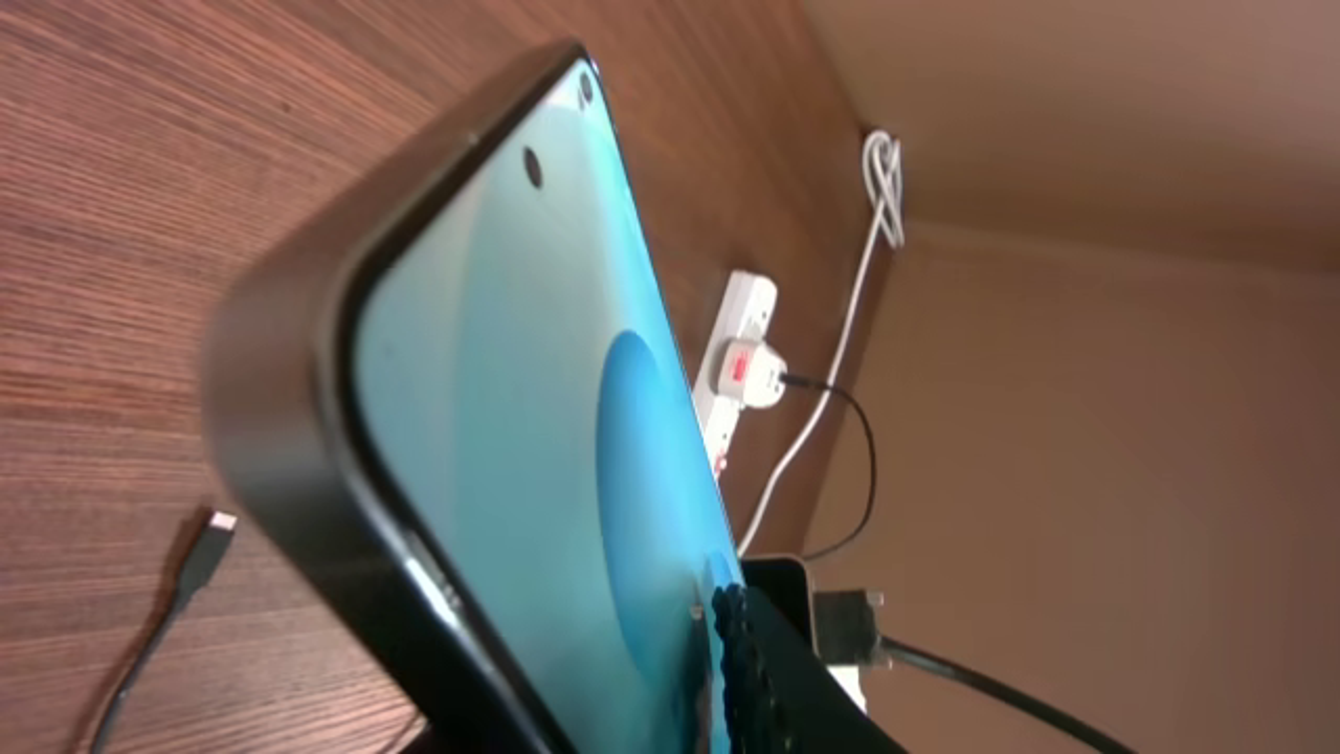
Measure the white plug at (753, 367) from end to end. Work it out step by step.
True size: about 4.8 cm
Edges: (746, 404), (759, 343)
Apparent size = sqrt((759 - 746)^2 + (404 - 343)^2) = 62 px
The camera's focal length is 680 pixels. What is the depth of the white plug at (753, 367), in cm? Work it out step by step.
Depth = focal length * true size / apparent size = 680 * 4.8 / 62 = 52.6 cm
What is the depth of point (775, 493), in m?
0.758
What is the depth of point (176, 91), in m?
0.219
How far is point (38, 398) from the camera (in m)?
0.210
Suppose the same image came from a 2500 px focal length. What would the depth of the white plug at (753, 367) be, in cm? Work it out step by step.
Depth = focal length * true size / apparent size = 2500 * 4.8 / 62 = 193.5 cm
